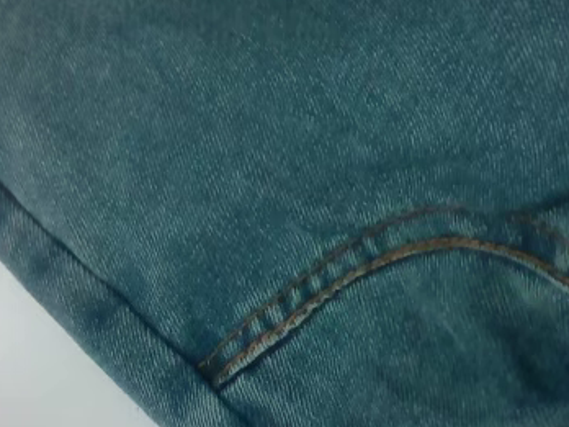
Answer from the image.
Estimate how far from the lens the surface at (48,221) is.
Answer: 26.1 cm
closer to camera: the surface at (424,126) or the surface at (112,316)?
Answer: the surface at (424,126)
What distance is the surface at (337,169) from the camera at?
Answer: 22.8 cm
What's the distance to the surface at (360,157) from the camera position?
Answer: 22.6 cm
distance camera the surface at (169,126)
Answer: 24.8 cm
